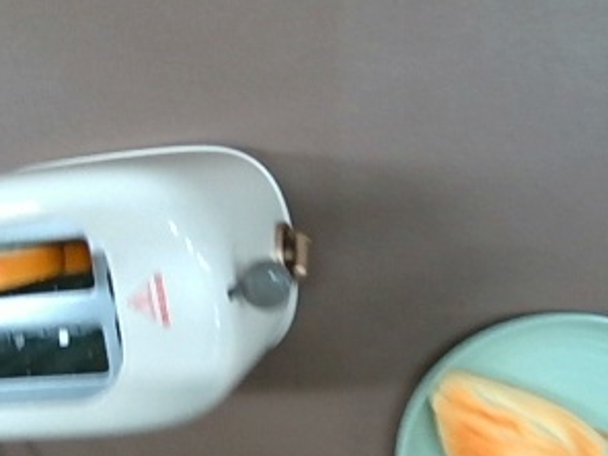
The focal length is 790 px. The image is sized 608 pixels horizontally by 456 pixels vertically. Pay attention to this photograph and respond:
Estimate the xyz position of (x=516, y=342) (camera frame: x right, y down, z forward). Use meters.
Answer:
(0.127, 0.069, 0.476)

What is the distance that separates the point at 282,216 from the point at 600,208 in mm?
185

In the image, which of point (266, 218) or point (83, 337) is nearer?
point (83, 337)

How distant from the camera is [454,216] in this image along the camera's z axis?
0.484 metres

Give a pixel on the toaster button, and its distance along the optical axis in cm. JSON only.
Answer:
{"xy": [261, 284], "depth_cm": 36.4}

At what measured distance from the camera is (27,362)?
38.7cm

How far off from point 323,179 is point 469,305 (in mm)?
118

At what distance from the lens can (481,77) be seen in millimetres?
471

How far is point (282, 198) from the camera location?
1.587 feet

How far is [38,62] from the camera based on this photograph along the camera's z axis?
20.43 inches

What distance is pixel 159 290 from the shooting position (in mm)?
351

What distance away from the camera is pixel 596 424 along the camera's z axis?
0.477 m

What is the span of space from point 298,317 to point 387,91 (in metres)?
0.151

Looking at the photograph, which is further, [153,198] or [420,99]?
[420,99]

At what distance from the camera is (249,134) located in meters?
0.499

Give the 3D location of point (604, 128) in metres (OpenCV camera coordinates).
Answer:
(0.170, -0.056, 0.463)

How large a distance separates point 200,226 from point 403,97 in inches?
6.99

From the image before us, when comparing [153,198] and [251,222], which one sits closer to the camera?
[153,198]
